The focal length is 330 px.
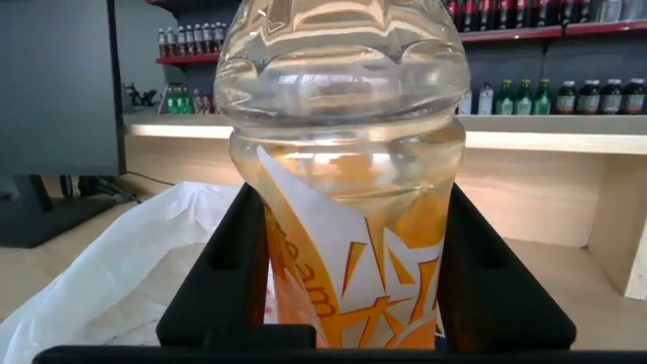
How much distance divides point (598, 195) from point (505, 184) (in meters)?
0.106

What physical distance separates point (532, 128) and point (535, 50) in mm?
1655

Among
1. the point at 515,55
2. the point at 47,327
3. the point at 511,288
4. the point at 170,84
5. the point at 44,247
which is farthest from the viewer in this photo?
the point at 170,84

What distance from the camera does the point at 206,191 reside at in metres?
0.430

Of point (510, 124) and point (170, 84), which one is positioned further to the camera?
point (170, 84)

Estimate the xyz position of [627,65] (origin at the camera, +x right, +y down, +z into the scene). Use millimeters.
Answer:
(1423, -546, 1530)

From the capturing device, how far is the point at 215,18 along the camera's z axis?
2.130 m

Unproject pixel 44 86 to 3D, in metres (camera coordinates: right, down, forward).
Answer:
(-0.457, -0.160, 0.549)

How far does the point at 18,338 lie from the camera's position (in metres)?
0.272

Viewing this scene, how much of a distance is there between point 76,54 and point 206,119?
22.6 centimetres

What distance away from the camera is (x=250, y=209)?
100 millimetres

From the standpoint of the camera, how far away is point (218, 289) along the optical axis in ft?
0.245

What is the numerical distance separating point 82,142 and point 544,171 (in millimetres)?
703

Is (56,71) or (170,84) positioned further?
(170,84)

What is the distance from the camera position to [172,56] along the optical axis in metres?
2.183

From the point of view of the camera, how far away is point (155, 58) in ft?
7.619

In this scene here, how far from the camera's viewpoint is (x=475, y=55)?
1.734 meters

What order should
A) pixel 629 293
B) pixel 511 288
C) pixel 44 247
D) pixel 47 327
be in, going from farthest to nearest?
pixel 44 247, pixel 629 293, pixel 47 327, pixel 511 288

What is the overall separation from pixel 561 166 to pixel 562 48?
5.179ft

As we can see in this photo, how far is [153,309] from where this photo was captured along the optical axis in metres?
0.375

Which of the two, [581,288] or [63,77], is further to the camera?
[63,77]

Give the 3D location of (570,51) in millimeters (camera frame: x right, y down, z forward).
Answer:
(1208, -636, 1588)

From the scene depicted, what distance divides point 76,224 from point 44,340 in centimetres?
39.7
